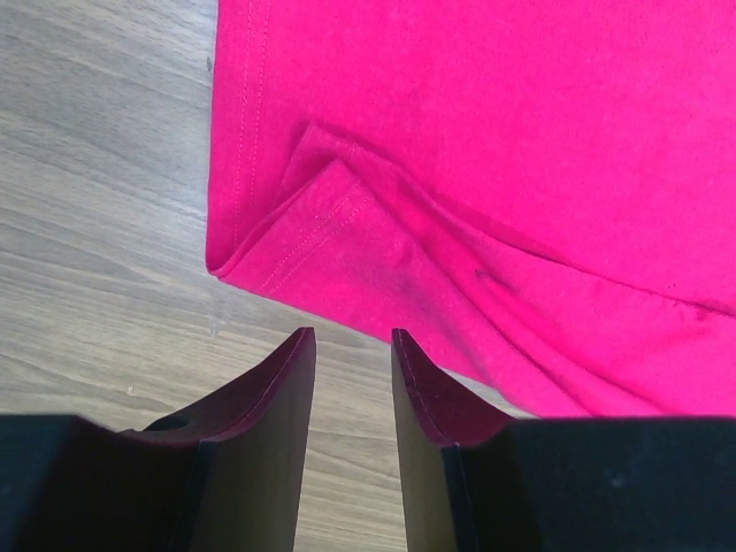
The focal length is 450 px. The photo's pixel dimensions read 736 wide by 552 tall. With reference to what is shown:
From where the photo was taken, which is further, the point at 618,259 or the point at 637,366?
the point at 637,366

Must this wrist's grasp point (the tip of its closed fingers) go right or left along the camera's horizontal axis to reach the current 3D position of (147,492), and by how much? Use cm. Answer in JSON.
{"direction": "left", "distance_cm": 1.7}

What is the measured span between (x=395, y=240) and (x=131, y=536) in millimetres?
184

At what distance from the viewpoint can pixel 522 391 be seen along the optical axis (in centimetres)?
25.8

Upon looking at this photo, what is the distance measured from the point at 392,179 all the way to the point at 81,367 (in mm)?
193

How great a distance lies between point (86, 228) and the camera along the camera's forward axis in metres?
0.211

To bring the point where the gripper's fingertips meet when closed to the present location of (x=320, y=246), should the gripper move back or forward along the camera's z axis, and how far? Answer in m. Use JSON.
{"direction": "forward", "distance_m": 0.068}

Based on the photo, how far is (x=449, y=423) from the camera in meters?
0.073

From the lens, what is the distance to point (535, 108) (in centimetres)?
20.1

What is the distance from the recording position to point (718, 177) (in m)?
0.218

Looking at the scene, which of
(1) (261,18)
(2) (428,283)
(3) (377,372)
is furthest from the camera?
(3) (377,372)

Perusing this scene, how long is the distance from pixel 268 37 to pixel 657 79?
17.1cm

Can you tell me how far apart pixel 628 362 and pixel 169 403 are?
10.33 inches

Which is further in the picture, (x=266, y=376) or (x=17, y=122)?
(x=17, y=122)

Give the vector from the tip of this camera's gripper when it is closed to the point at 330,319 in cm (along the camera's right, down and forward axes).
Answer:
(-1.5, 0.1, 8.5)

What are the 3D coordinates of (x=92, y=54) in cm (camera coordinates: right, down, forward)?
(-11.5, -9.3, 18.3)

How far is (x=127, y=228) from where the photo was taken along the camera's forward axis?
212 millimetres

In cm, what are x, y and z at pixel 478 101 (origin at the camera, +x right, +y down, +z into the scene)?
(4.8, -8.0, 19.9)

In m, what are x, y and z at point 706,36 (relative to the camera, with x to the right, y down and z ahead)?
(0.146, -0.106, 0.194)

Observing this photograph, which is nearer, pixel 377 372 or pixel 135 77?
pixel 135 77

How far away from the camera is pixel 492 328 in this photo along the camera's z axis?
9.53 inches

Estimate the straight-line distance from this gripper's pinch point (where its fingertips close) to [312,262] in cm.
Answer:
8.0

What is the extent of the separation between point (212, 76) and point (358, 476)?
0.778ft

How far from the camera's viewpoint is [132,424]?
25.6cm

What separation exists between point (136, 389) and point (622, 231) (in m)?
0.271

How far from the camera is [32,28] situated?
178mm

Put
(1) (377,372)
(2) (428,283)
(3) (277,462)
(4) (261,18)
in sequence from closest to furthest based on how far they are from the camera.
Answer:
(3) (277,462), (4) (261,18), (2) (428,283), (1) (377,372)
